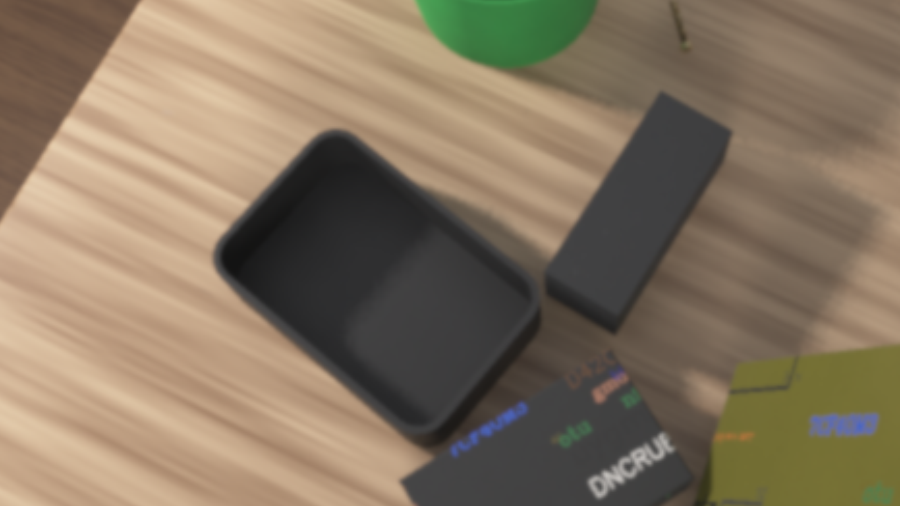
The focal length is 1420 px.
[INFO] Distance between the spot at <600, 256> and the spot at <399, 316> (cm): 8
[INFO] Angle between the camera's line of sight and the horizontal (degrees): 73
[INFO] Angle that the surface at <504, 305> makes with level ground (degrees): 0
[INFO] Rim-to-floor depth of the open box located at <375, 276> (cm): 3
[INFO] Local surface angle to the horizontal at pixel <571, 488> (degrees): 0
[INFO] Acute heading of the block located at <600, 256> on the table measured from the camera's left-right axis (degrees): 57
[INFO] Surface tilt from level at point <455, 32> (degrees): 86
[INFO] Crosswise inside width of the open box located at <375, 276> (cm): 6
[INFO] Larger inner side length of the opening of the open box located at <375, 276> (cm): 10
